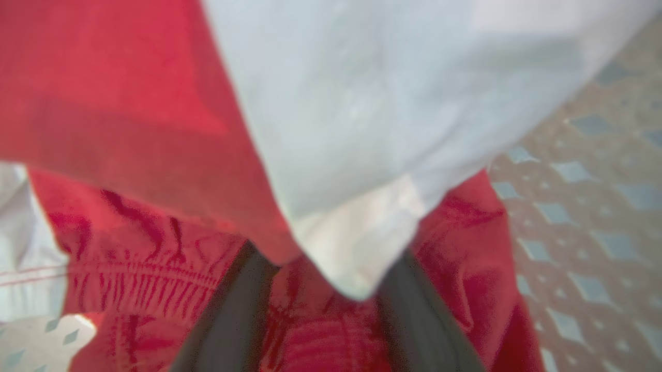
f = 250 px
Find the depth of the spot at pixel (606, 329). Its depth is about 79 mm.
